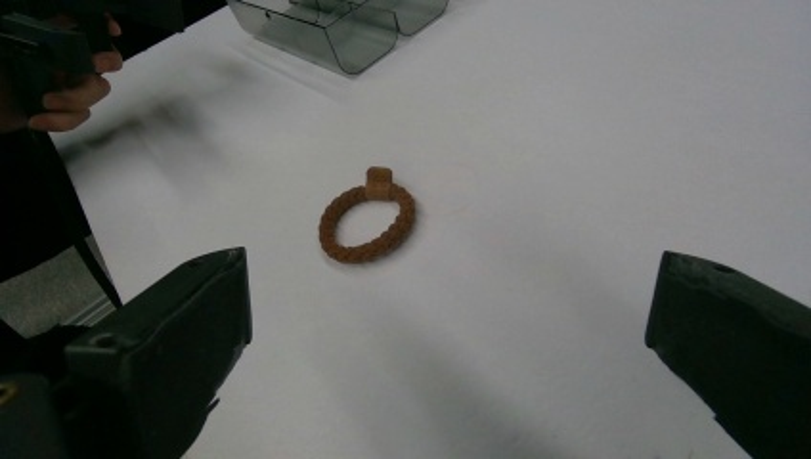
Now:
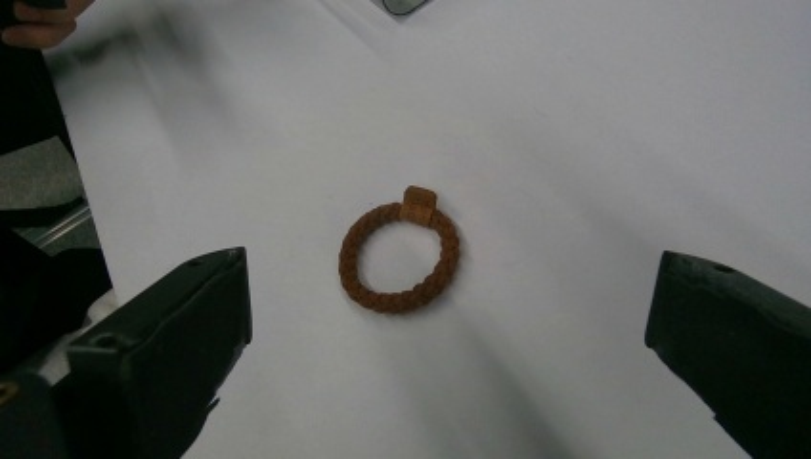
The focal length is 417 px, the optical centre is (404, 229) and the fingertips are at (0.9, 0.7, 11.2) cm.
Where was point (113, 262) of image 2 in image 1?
[119, 278]
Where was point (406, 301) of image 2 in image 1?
[376, 245]
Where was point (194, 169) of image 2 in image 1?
[191, 200]
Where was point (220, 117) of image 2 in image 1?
[212, 161]
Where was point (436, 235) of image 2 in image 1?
[396, 204]
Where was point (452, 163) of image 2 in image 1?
[403, 155]
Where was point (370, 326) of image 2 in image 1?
[346, 276]
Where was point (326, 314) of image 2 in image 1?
[309, 276]
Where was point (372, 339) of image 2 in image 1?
[348, 287]
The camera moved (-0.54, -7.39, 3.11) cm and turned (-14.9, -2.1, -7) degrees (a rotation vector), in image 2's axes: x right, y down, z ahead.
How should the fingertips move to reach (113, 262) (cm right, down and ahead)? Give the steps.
Match in image 1: (119, 278)
Lens distortion: small
With the camera's turn undone = (119, 278) rotated by (14.9, 2.1, 7) degrees = (140, 135)
Disparity in y = 135 - 262 = -127 px
Pixels from centre = 135 - 229 = -94 px
Depth = (focal length * move down - pixels from centre * move ahead) / disparity = (417 * (-7.39) - (-94) * 3.11) / (-127) = (-3081.63 - (-292.34)) / (-127) = -2789.29 / (-127) = 22.0 cm
Right of the camera: about -15.5 cm
Down from the camera: about 1.8 cm
Offset = (right, down, depth) - fingertips = (-15.5, 1.8, 22.0) - (0.9, 0.7, 11.2) = (-16.4, 1.1, 10.8) cm
Between the fingers? no
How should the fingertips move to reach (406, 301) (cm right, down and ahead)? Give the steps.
Match in image 1: (376, 245)
Lens distortion: small
With the camera's turn undone = (376, 245) rotated by (14.9, 2.1, 7) degrees = (396, 133)
Disparity in y = 133 - 301 = -168 px
Pixels from centre = 133 - 229 = -96 px
Depth = (focal length * move down - pixels from centre * move ahead) / disparity = (417 * (-7.39) - (-96) * 3.11) / (-168) = (-3081.63 - (-298.56)) / (-168) = -2783.07 / (-168) = 16.6 cm
Right of the camera = (x - centre x) * depth / focal length = (406 - 404) * 16.6 / 417 = 0.1 cm
Down from the camera = (y - centre y) * depth / focal length = (301 - 229) * 16.6 / 417 = 2.9 cm
Offset = (right, down, depth) - fingertips = (0.1, 2.9, 16.6) - (0.9, 0.7, 11.2) = (-0.8, 2.2, 5.4) cm
Between the fingers? no
